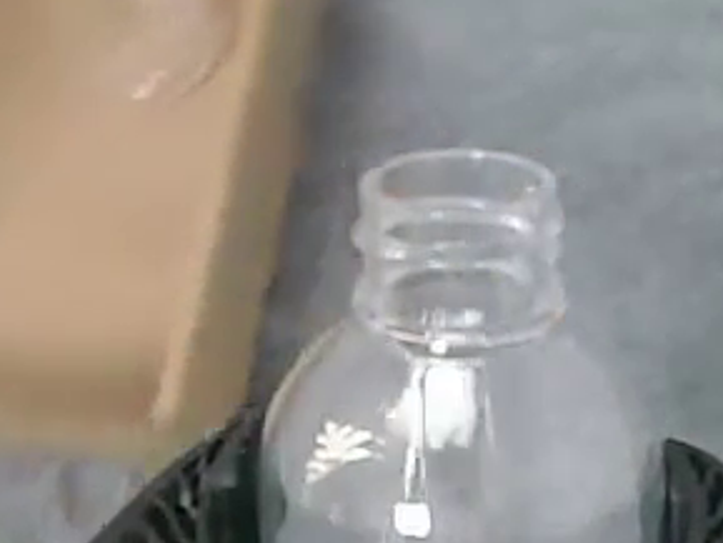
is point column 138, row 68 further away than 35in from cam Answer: No.
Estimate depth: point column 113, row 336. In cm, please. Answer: 31.3cm.
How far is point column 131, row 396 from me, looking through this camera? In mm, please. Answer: 303mm.
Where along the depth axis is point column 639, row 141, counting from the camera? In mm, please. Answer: 334mm.
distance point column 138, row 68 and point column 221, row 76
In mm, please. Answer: 27mm.
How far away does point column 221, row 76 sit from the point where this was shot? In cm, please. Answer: 35.1cm.
